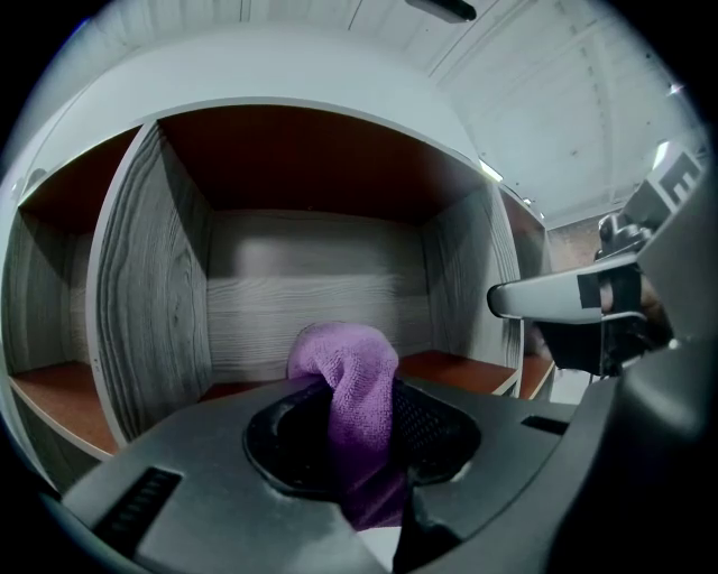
[INFO] Euclidean the purple cloth seen at [346, 366]–point [313, 166] (mm): 158
[INFO] true distance point [350, 257] to point [402, 187] (mm): 104
[INFO] depth at the purple cloth seen at [346, 366] (mm): 73
[INFO] point [402, 187] vs point [413, 136] closest: point [413, 136]
[INFO] sensor-to-point [340, 289] distance (mm): 207
[INFO] closest to lens, point [313, 166] or point [338, 298]: point [313, 166]
[INFO] distance camera to point [300, 204] (mm): 187
